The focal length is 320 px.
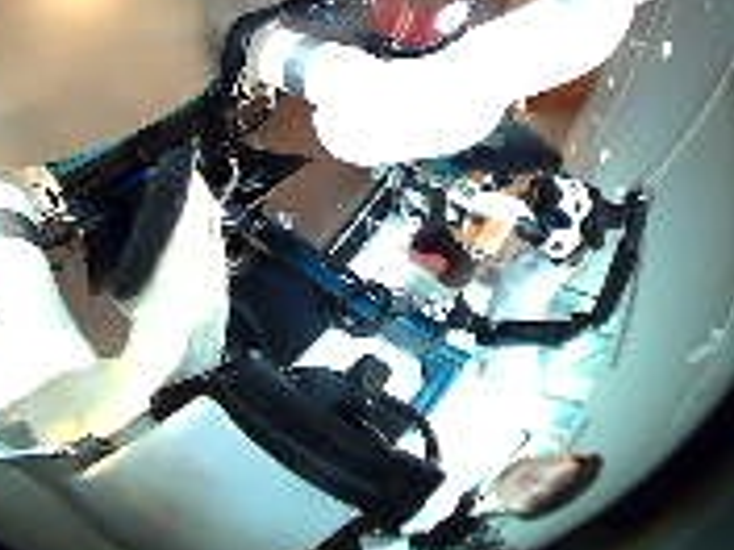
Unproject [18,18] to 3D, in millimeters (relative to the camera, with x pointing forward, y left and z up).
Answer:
(107, 303, 154)

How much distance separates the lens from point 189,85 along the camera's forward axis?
1.014ft

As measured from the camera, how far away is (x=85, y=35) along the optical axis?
0.167 metres

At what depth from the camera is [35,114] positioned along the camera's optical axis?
191 mm

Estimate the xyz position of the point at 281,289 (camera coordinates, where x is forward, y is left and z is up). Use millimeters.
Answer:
(786, 186, -40)

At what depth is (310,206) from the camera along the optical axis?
264.1cm

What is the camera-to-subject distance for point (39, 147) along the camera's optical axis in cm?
22.1

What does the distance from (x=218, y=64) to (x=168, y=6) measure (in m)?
0.115

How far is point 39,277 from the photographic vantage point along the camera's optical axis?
0.222 meters

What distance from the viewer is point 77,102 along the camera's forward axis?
0.215 m

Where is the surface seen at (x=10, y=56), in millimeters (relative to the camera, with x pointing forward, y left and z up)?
(128, 318, 125)

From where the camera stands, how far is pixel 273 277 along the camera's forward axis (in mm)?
806

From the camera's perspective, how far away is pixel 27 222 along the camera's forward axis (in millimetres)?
223
